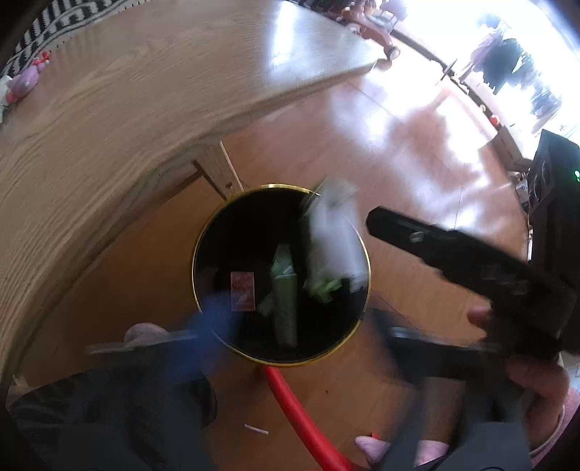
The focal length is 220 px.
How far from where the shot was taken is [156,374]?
60mm

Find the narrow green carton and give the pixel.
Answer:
[285, 307]

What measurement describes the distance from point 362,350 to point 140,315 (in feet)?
1.927

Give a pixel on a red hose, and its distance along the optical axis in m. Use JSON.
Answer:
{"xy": [301, 416], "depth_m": 0.309}

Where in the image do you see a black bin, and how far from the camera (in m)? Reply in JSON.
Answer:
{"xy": [205, 233], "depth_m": 0.279}

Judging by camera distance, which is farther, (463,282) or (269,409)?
(269,409)

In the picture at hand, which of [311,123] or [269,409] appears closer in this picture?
[269,409]

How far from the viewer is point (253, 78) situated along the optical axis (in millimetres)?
115

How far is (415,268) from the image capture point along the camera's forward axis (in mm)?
617

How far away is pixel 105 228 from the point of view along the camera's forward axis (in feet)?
0.257

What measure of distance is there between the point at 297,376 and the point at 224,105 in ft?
1.847

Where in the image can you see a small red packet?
(241, 291)

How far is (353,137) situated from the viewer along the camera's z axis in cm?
76.6

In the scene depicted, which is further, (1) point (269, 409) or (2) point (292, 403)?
(1) point (269, 409)

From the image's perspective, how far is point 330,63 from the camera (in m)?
0.144

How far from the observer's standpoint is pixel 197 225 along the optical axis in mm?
543

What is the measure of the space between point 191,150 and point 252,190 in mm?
202

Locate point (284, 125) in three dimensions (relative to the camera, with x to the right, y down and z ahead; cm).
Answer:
(-2.4, -38.0, 70.6)

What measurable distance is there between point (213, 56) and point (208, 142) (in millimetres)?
87

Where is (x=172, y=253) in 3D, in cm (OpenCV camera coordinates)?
(-30.0, 4.7, 50.5)

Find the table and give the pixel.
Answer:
(108, 108)

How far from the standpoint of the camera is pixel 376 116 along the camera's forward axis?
0.865 metres
